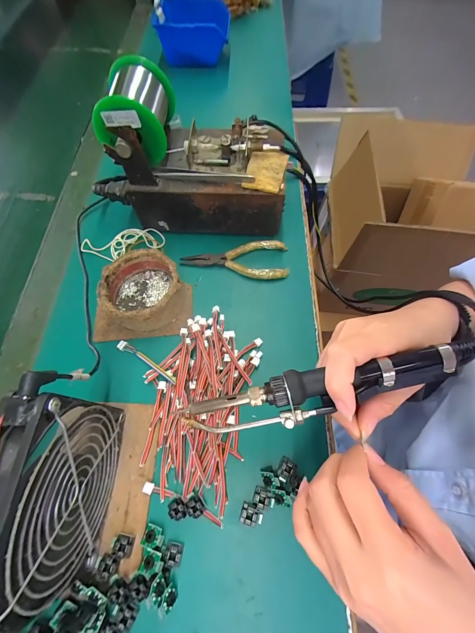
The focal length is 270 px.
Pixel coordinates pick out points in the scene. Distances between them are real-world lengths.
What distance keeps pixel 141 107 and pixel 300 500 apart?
0.35 metres

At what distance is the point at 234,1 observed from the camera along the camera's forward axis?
611mm

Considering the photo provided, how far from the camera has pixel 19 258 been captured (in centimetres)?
34.6

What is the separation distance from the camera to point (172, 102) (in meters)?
0.30

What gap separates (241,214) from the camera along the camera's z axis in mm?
319

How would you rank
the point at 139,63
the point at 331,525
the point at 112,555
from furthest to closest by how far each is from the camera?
the point at 139,63, the point at 112,555, the point at 331,525

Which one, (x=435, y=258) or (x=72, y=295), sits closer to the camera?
(x=72, y=295)

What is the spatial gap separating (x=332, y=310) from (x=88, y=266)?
71.5 centimetres

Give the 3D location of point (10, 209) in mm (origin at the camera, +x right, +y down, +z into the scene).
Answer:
(-321, -151, 377)

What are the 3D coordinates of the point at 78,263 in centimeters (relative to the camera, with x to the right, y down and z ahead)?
(-20.1, -6.7, 33.6)

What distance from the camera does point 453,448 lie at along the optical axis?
21.9 cm

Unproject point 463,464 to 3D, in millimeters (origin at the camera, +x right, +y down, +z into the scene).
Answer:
(175, 115, 207)

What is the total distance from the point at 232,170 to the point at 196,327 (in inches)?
7.25

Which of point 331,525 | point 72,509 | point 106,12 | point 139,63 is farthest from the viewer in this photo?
point 106,12

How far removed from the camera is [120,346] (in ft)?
0.95

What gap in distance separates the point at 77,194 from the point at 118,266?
0.17m

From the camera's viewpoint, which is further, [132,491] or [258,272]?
[258,272]

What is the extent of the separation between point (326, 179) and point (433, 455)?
930mm

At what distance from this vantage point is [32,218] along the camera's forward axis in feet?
1.22

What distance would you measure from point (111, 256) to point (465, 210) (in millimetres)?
797

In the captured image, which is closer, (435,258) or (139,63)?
(139,63)

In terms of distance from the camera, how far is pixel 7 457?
0.14 metres

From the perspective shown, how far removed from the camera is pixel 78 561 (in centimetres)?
18.8
